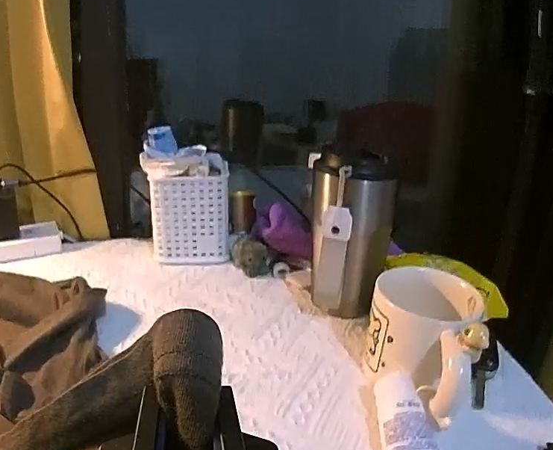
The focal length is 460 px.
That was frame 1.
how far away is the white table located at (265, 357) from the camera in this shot The depth is 15.7 in.
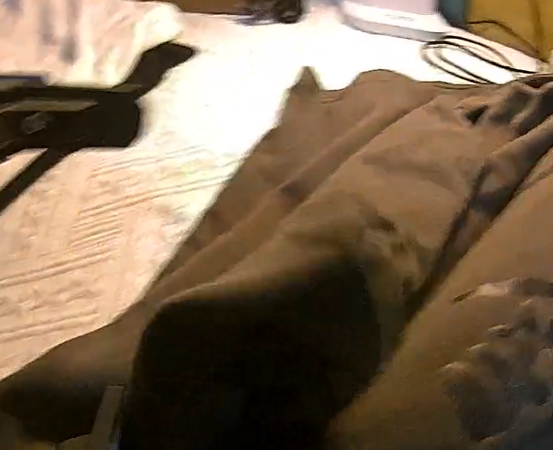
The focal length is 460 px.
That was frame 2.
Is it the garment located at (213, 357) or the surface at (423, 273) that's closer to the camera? The garment located at (213, 357) sits closer.
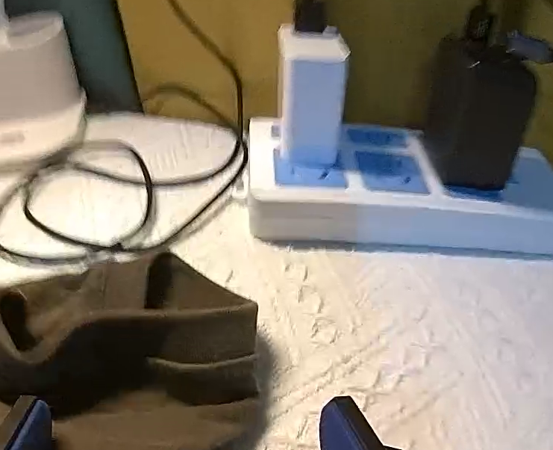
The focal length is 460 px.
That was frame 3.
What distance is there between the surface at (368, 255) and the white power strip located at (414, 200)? roughly 1.3 in
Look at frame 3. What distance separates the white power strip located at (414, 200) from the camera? It's 8.1 in away.
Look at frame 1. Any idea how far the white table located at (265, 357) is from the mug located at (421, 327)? Roughly 5.7 in.
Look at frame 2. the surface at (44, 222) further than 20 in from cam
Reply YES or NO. NO.
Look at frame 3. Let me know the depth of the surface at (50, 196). About 9.0 in from the camera.
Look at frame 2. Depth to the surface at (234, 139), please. Roughly 10.1 in.
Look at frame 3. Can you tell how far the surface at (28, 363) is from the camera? Around 4.7 in.
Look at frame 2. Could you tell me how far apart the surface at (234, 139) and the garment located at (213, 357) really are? Roughly 7.1 in in a straight line.
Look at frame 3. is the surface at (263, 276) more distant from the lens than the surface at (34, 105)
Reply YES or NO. NO.
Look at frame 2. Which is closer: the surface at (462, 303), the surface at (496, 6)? The surface at (462, 303).
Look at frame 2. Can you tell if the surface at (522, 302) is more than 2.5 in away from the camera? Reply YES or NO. YES.
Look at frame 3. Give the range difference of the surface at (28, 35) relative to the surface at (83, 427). I'd say 4.9 in.
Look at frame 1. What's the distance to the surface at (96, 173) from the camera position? Estimated at 23.4 in.
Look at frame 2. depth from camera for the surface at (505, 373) Looks like 4.6 in.
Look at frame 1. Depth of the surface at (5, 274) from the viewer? Somewhere near 17.3 in.
